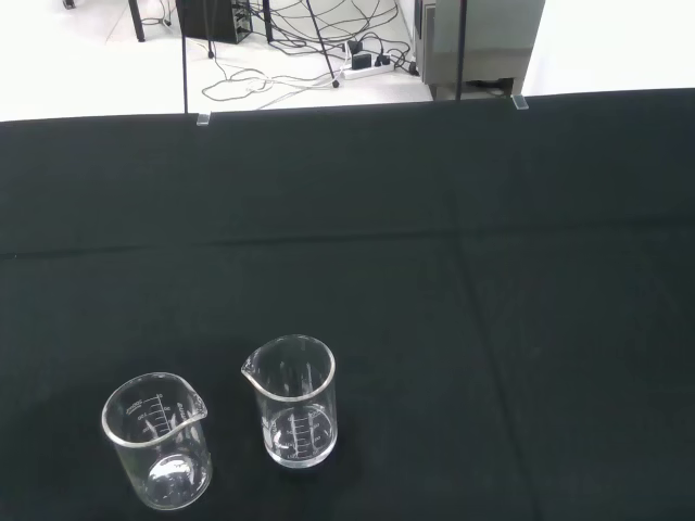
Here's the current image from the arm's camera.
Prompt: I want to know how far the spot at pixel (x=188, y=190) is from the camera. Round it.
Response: 89 centimetres

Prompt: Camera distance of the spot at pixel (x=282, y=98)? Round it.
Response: 269 centimetres

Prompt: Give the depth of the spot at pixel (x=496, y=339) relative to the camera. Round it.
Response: 67 centimetres

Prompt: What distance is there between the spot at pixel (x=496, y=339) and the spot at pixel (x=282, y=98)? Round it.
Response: 220 centimetres

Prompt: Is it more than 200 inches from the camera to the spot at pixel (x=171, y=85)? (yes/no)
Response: No

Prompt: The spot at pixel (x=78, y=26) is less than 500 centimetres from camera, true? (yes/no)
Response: Yes

